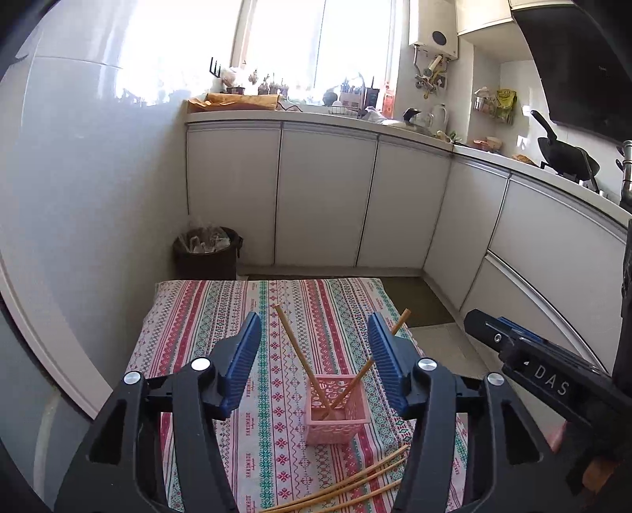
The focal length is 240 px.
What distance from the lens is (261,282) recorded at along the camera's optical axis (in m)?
0.630

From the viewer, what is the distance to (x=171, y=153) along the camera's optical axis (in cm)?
71.6

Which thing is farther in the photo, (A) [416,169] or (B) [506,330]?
(A) [416,169]

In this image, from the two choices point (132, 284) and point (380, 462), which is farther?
point (132, 284)

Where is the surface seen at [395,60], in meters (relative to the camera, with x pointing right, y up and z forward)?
(0.539, 1.337, 1.175)

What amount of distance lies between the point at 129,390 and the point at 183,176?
102.0cm

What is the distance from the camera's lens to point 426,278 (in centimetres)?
127.9

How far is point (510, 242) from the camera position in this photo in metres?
0.676

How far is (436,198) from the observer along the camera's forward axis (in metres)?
1.082

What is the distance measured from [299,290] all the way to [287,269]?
0.576 m

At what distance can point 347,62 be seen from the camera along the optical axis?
124.1cm

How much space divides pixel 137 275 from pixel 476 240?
48.47 inches

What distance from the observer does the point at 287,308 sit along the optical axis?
55.4 centimetres

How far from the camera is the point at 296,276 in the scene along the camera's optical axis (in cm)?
119.6

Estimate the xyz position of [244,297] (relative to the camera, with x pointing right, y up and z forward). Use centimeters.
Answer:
(-17.1, -9.4, 56.4)

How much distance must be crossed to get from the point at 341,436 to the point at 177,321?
1.323ft

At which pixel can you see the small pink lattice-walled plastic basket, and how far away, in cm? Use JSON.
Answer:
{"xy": [335, 414], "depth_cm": 32.1}

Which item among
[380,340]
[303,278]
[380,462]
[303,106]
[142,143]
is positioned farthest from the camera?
[303,106]
